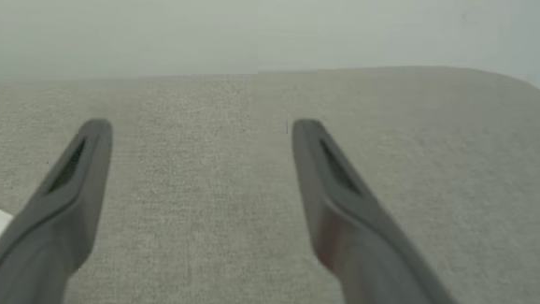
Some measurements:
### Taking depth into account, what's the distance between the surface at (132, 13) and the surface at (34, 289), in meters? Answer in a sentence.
The straight-line distance between the surface at (132, 13) and the surface at (34, 289) is 0.527 m.

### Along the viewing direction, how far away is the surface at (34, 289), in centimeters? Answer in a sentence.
Measured from the camera, the surface at (34, 289) is 6.6 cm away.

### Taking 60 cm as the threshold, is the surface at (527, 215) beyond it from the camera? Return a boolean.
False

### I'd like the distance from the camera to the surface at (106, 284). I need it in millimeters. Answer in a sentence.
The surface at (106, 284) lies at roughly 209 mm from the camera.

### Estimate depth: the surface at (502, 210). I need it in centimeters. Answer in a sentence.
The distance from the camera to the surface at (502, 210) is 27.9 cm.

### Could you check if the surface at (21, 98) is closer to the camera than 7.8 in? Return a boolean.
False

